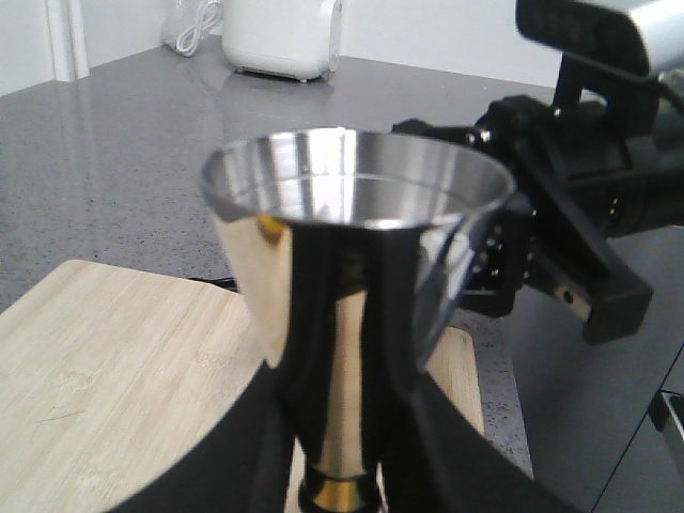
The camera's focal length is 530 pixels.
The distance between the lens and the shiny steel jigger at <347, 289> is 3 in.
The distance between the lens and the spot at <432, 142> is 4 in.
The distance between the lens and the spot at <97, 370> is 11 in.
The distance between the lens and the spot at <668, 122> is 9 in.
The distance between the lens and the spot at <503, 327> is 15 in.
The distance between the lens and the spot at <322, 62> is 37 in.
